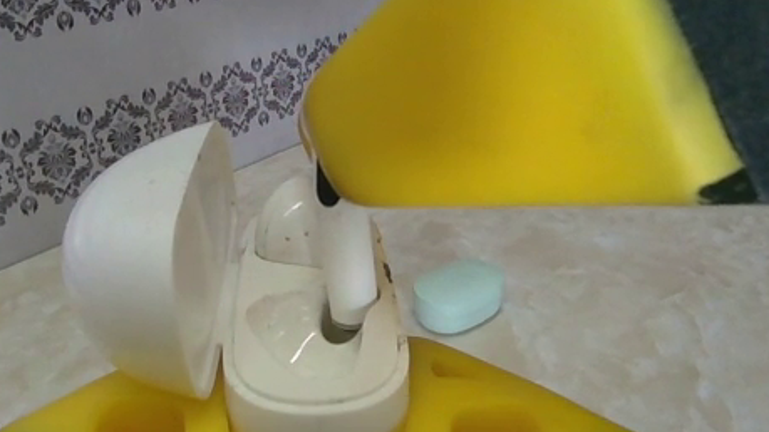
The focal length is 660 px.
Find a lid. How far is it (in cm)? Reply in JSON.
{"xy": [149, 230], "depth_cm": 6.9}
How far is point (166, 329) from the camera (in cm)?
6.7
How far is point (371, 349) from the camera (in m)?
0.071
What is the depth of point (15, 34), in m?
0.478
